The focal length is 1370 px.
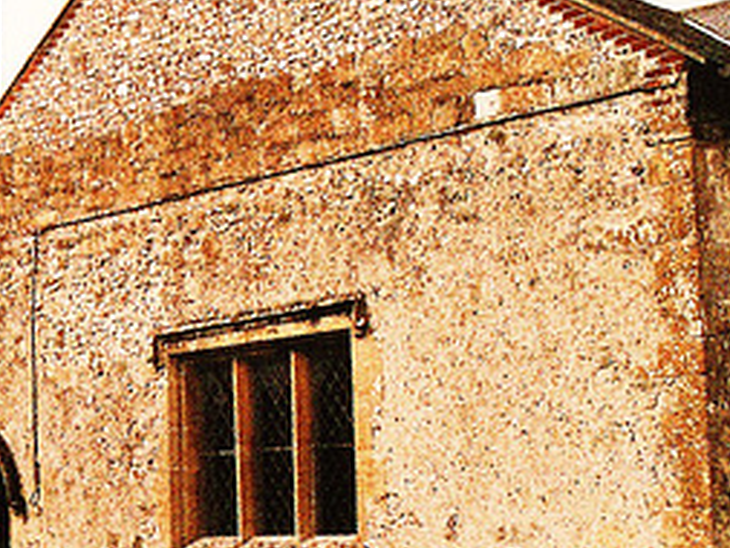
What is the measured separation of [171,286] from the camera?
13.9m

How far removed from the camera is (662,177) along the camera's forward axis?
10537 millimetres

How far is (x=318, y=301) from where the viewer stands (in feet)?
41.4

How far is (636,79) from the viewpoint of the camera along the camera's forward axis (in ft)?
35.3

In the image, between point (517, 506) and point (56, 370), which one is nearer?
point (517, 506)

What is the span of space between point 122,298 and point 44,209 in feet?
6.04

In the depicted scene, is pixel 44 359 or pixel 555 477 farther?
pixel 44 359

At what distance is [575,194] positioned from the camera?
11045mm

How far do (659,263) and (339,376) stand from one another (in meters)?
3.51

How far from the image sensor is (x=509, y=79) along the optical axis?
456 inches

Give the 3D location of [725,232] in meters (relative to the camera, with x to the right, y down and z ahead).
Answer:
(2.74, -0.32, 10.66)

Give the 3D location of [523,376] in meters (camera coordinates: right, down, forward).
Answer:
(1.27, 0.83, 11.15)

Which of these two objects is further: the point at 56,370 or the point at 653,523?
the point at 56,370

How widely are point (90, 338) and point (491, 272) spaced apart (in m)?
5.23

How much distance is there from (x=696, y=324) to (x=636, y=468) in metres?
1.17

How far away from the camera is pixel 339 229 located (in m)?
12.6

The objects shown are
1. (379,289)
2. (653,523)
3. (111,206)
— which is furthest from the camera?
(111,206)

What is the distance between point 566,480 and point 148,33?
696cm

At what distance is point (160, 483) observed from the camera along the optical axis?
1370cm

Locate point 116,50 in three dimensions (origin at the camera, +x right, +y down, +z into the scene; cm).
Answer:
(-274, -247, 1502)

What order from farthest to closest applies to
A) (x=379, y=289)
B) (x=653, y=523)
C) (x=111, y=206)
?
(x=111, y=206)
(x=379, y=289)
(x=653, y=523)

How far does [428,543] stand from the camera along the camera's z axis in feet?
37.9

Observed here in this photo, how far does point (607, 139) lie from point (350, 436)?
145 inches
